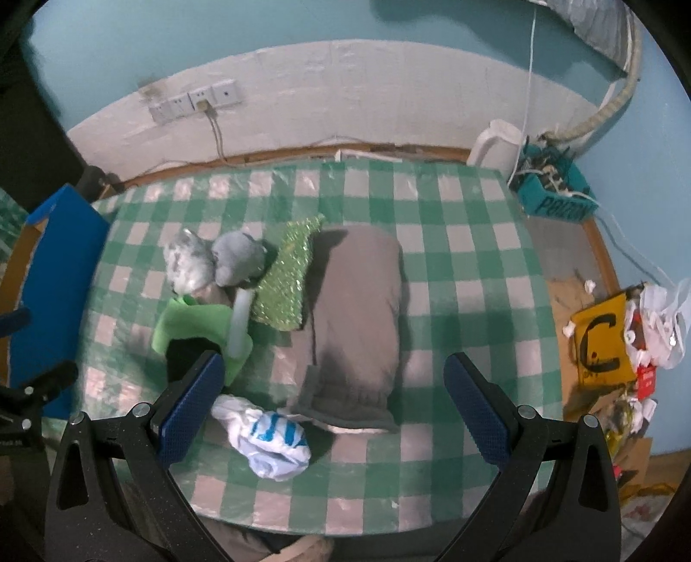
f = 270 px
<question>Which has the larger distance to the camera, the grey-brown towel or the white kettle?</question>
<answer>white kettle</answer>
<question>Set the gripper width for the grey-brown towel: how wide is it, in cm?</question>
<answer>7.7</answer>
